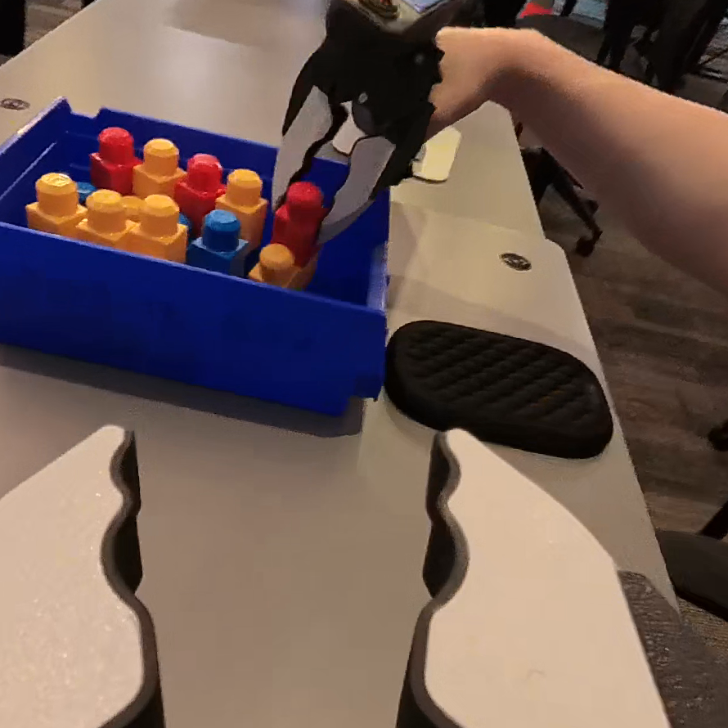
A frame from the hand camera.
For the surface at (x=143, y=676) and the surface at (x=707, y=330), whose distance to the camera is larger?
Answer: the surface at (x=707, y=330)
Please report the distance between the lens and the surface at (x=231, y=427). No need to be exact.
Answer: 45 cm
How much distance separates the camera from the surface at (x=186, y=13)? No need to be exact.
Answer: 132 cm
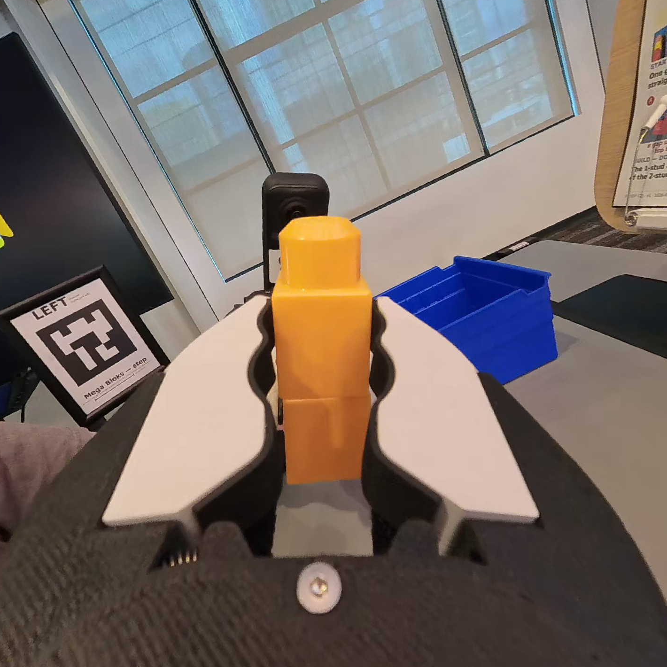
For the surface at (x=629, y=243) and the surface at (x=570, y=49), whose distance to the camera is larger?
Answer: the surface at (x=570, y=49)
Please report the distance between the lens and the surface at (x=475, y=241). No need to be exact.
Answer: 302 cm
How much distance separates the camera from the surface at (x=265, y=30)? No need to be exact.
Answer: 252 cm
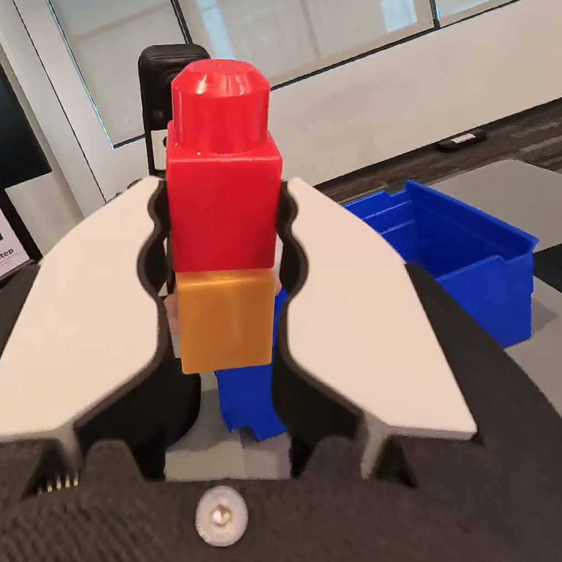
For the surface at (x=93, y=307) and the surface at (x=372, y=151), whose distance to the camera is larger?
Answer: the surface at (x=372, y=151)
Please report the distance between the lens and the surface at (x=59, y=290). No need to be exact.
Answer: 8 cm
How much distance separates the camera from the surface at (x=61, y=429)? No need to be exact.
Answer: 6 cm
